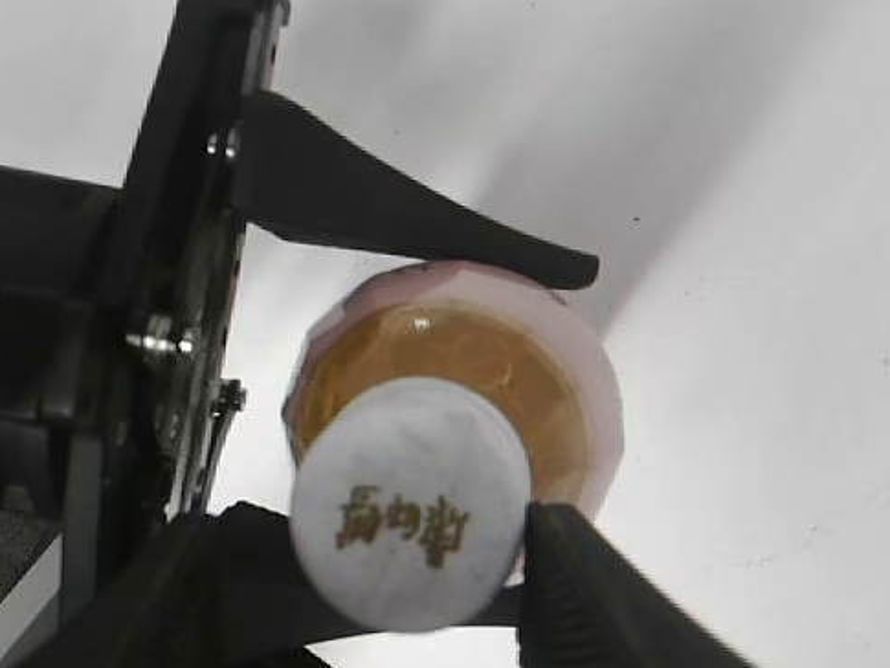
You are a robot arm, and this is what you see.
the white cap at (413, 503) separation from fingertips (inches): 0.7
